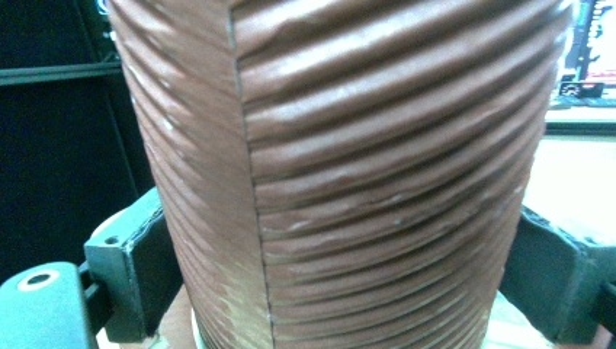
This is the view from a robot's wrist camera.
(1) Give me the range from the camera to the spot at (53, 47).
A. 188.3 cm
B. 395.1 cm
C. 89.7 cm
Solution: C. 89.7 cm
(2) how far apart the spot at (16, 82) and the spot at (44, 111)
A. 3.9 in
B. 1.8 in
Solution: A. 3.9 in
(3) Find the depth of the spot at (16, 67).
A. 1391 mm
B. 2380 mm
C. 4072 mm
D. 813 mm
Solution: D. 813 mm
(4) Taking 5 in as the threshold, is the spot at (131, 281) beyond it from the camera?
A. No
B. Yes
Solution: A. No
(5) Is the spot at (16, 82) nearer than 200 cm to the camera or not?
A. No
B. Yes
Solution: B. Yes
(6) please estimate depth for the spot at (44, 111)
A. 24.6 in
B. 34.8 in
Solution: B. 34.8 in
